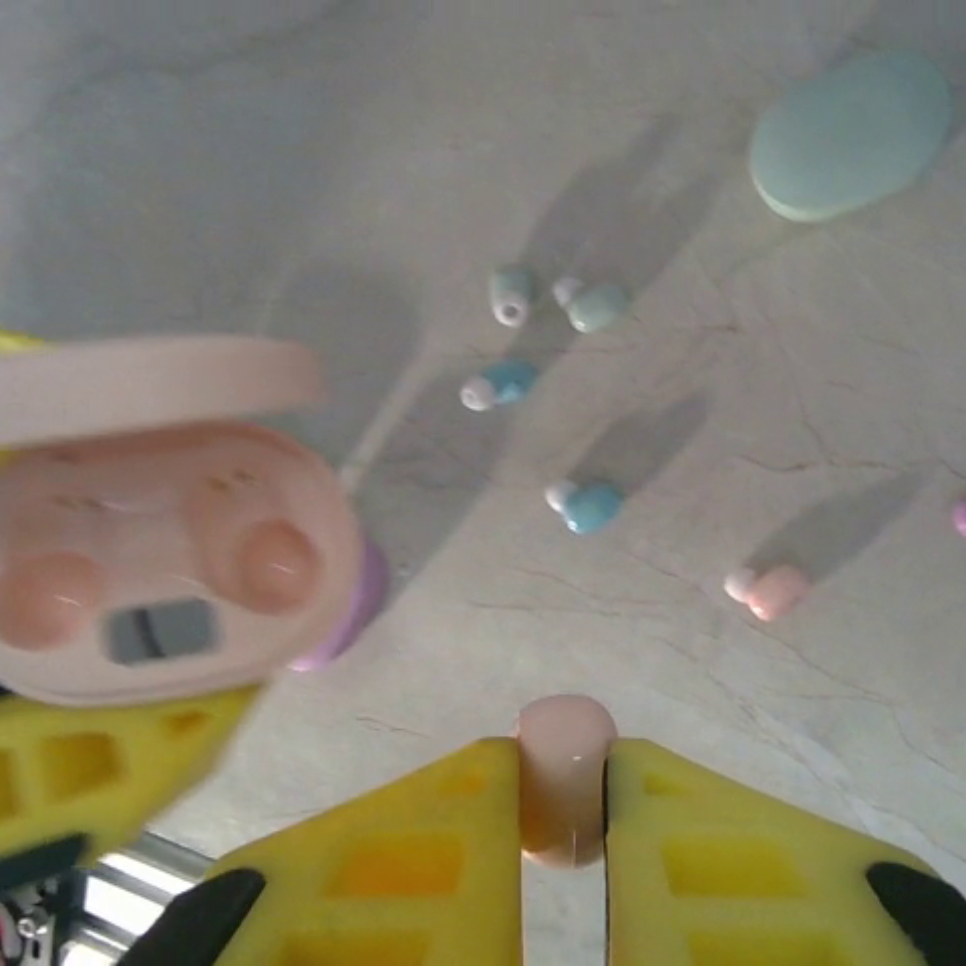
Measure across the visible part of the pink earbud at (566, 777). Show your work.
Real size: about 1.9 cm
Endpoints: (566, 695), (566, 866)
Size in pixels = 866 - 695 = 171 px
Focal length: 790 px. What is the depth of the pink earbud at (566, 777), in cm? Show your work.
Distance from the camera = focal length * real size / size in pixels = 790 * 1.9 / 171 = 8.8 cm
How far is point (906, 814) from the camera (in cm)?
27.8
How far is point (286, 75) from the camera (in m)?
0.32
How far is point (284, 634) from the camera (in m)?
0.12
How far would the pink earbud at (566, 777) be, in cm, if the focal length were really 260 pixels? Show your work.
Distance from the camera = focal length * real size / size in pixels = 260 * 1.9 / 171 = 2.9 cm
